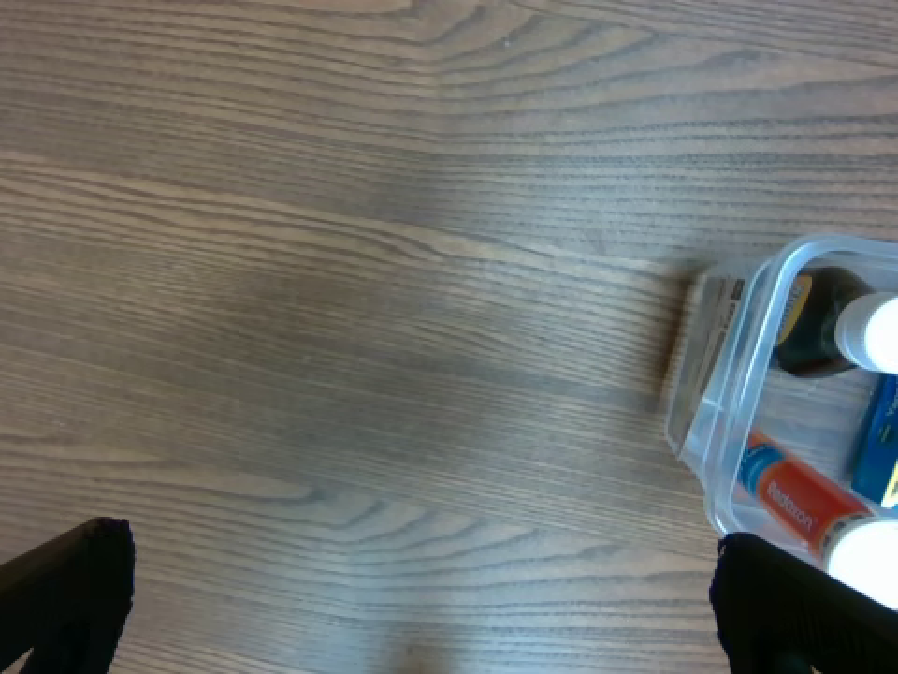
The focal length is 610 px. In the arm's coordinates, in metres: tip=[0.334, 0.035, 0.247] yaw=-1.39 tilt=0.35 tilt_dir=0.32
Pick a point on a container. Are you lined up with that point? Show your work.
Container: at (723, 382)
Spot straight below the gripper: (441, 347)
Offset right in the picture ≈ 0.122 m
Offset up in the picture ≈ -0.002 m
Picture right, in the arm's axes = (cos(yaw), sin(yaw)) = (cos(-1.39), sin(-1.39)) = (0.180, -0.984)
Picture up, in the arm's axes = (-sin(yaw), cos(yaw)) = (0.984, 0.180)
Move = offset right × picture right + offset up × picture up = 0.122 × (0.180, -0.984) + (-0.002) × (0.984, 0.180) = (0.020, -0.120) m
Target = tip + move = (0.334, 0.035) + (0.020, -0.120) = (0.354, -0.085) m
Length of the move = √(0.020² + (-0.120)²) = 0.122 m
Lined up (within 0.02 m)? 0.122 ≥ 0.02, so no
